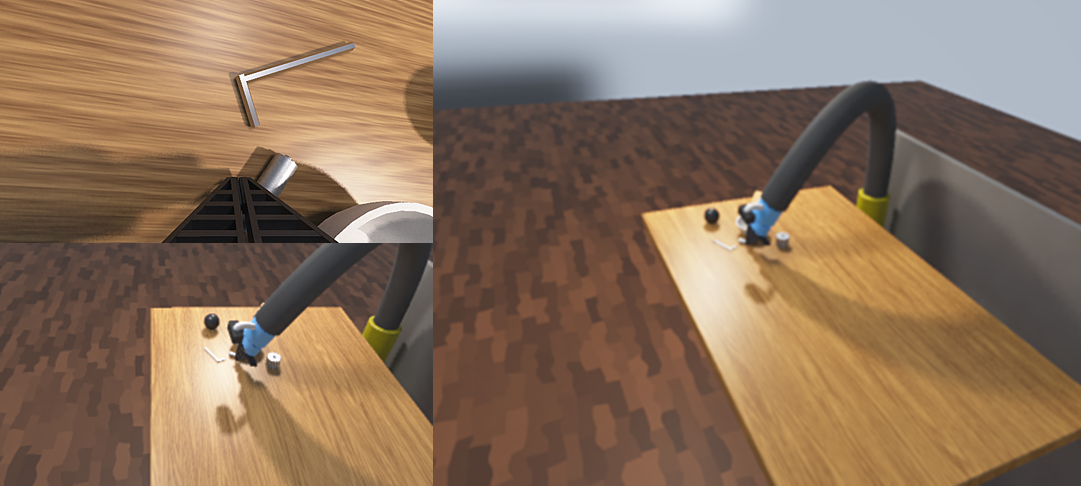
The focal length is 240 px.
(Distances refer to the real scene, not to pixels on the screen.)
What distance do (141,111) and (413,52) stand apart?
14.1cm

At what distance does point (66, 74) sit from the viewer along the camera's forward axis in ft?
0.286

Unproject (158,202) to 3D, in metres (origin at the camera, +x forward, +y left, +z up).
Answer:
(0.095, 0.023, -0.033)

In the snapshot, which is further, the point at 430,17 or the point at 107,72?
the point at 430,17

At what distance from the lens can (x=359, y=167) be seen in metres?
0.118

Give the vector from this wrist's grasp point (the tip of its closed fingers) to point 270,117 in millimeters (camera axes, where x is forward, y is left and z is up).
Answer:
(9, -15, 27)

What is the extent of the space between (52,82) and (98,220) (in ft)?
0.176

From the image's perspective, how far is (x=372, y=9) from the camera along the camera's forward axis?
119 mm

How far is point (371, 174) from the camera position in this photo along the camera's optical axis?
120 millimetres

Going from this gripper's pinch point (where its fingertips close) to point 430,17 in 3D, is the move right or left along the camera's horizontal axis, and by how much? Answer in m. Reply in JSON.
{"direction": "right", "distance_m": 0.106}

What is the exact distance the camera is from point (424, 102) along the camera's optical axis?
0.419 ft

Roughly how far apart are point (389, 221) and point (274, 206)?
6.5 cm

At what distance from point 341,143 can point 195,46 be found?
82mm

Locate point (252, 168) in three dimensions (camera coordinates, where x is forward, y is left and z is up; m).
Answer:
(0.105, -0.016, -0.020)

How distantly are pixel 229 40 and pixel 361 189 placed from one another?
9.7 centimetres

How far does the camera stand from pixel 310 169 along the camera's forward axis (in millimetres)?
111

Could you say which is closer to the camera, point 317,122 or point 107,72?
point 107,72

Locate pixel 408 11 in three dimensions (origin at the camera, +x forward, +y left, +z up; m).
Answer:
(0.125, -0.101, 0.058)

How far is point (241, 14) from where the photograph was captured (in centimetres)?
10.3

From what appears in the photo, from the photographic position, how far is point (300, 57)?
0.107m

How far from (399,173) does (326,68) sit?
0.069 m

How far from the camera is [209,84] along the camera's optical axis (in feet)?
0.328

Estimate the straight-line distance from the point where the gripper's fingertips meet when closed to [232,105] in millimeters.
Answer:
32
